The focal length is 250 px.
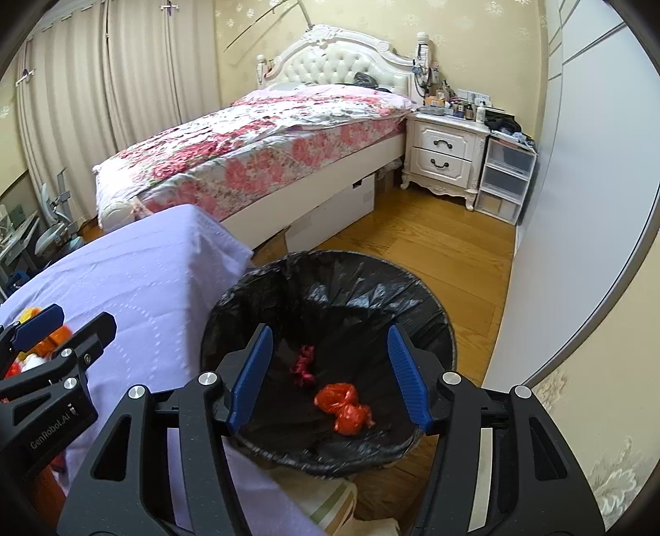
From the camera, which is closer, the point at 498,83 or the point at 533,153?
the point at 533,153

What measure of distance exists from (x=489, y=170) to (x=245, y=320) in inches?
63.80

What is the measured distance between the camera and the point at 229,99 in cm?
256.4

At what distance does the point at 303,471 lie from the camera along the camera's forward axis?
0.150m

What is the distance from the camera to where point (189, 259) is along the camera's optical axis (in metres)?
0.246

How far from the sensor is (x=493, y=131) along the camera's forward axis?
3.695 ft

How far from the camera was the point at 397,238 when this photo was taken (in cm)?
129.7

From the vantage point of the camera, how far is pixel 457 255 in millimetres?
1173

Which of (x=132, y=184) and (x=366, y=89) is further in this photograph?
(x=366, y=89)

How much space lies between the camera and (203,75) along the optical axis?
210.5 centimetres

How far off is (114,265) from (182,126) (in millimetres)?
1660

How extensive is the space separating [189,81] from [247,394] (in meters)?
3.329

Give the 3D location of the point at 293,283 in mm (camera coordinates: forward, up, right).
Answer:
(345, -24, -51)

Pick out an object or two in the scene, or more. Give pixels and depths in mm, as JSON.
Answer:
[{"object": "crumpled red-orange wrapper", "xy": [345, 406], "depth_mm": 285}, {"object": "black bag", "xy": [330, 289], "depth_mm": 347}, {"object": "small dark red scrap", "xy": [303, 365], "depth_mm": 339}]

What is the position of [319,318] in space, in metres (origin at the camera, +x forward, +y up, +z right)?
(0.349, -0.073, -0.016)

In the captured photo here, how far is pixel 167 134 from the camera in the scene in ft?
4.154

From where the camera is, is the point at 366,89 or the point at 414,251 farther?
the point at 366,89

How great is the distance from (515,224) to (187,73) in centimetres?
351.0
